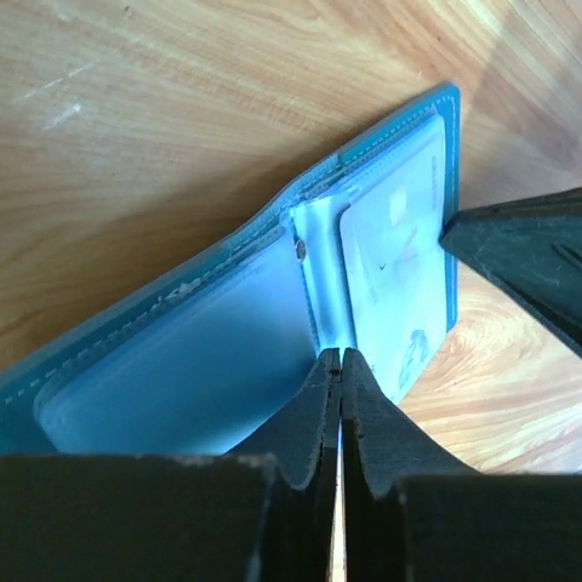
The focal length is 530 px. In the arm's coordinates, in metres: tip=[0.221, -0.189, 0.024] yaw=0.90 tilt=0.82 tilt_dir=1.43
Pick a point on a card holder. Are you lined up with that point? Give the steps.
Card holder: pixel (170, 375)
Going straight down, the gripper lands at: (295, 327)
Offset right in the image ≈ -0.050 m
Offset up in the image ≈ 0.019 m (measured parallel to the ground, though from here the point appears below the landing spot)
Image right, in the arm's axes = (cos(yaw), sin(yaw)) = (cos(0.90), sin(0.90)) = (0.622, 0.783)
Image up, in the arm's axes = (-sin(yaw), cos(yaw)) = (-0.783, 0.622)
Move = offset right × image right + offset up × image up = -0.050 × (0.622, 0.783) + 0.019 × (-0.783, 0.622) = (-0.046, -0.027) m
Goal = tip + move = (0.221, -0.189) + (-0.046, -0.027) = (0.175, -0.216) m
Length of the move = √((-0.046)² + (-0.027)²) = 0.053 m
Lined up (within 0.02 m)? 0.053 ≥ 0.02, so no
